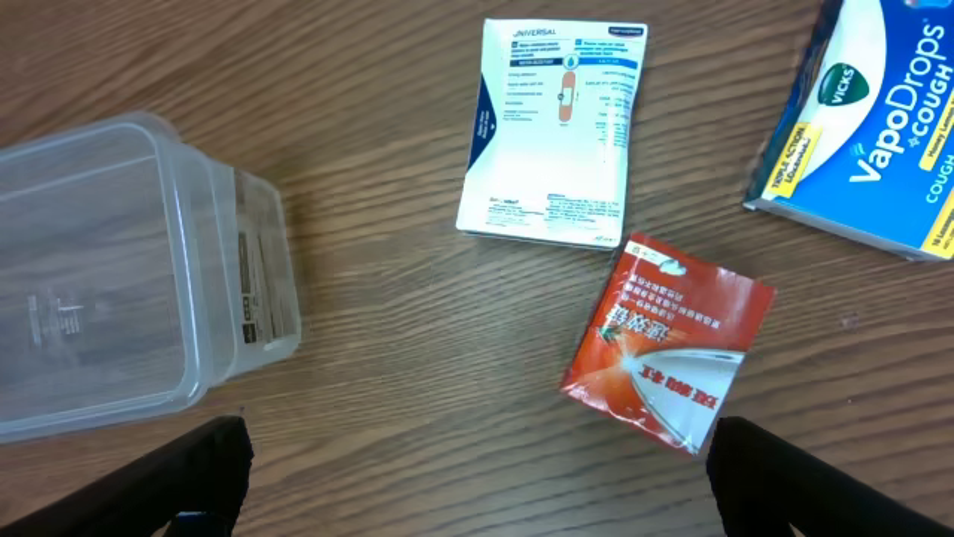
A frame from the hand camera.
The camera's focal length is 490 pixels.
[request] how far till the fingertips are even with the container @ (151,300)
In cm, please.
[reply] About 21.4cm.
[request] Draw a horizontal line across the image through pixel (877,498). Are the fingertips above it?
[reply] Yes.
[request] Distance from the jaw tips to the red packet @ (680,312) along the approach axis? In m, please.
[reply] About 0.128m.
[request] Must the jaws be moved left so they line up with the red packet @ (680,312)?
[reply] No.
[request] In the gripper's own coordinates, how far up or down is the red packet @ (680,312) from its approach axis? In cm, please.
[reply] 4.3cm down.
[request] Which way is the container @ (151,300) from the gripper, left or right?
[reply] Left.
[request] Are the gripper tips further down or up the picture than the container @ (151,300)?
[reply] Down.
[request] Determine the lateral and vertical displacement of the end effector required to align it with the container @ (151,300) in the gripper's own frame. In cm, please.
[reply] 22.0cm left; 8.6cm down.
